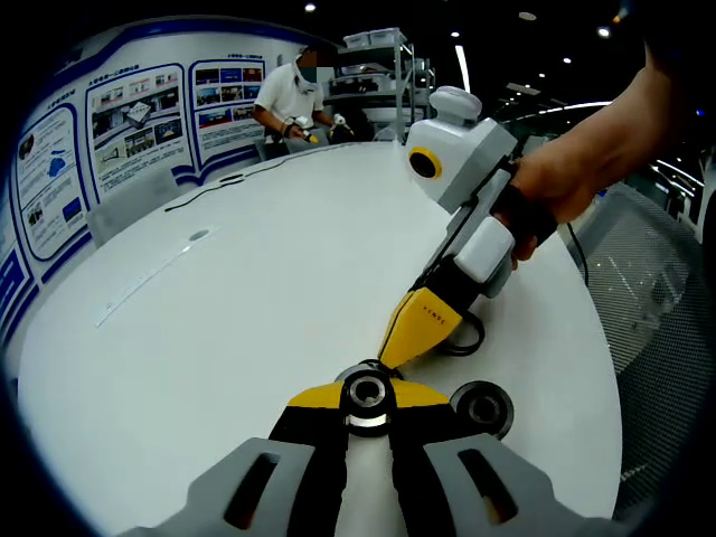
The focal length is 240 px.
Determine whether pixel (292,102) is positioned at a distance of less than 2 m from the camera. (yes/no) yes
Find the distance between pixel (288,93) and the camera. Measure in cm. about 104.9 cm
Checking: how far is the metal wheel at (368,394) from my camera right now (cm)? about 12.8 cm
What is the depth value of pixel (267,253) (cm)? about 28.1 cm
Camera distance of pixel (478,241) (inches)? about 4.1 in
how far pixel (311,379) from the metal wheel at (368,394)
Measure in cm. about 4.2 cm
